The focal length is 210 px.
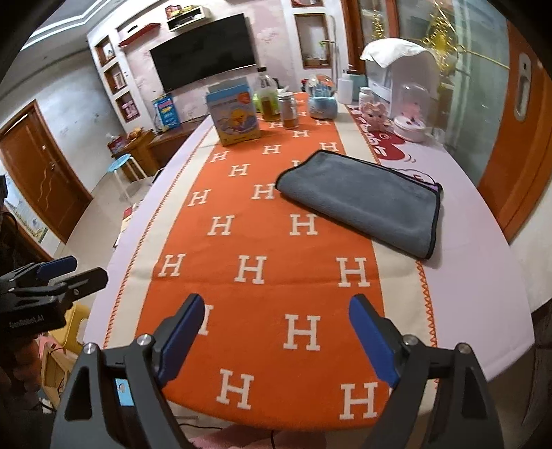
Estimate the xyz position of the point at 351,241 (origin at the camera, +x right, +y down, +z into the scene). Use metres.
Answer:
(0.115, 0.025, 0.311)

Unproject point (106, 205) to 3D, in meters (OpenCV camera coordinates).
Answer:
(-2.212, -0.288, 2.129)

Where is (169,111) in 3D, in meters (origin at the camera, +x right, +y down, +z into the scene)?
(-1.257, -1.373, 2.051)

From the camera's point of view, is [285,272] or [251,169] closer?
[285,272]

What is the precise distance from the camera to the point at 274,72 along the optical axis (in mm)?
1798

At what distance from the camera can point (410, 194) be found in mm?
343

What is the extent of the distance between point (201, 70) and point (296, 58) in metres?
0.991

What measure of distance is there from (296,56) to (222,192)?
1963 mm

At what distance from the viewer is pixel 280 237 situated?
0.340 metres

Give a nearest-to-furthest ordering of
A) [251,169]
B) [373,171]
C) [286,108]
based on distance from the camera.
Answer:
[373,171]
[251,169]
[286,108]

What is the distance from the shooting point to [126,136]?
7.094 feet

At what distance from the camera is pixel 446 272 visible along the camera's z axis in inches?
9.51

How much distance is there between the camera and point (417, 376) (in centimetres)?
4.6

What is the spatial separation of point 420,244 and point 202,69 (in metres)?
2.451

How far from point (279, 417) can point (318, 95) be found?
0.779 m

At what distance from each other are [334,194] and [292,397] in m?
0.320

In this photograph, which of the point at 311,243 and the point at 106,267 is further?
the point at 106,267

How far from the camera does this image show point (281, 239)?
337 mm

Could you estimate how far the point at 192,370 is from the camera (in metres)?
0.217

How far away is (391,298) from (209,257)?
0.283 meters

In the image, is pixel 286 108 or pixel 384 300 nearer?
pixel 384 300

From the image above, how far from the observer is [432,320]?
8.02 inches

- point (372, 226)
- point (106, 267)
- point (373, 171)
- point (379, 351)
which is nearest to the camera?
point (379, 351)
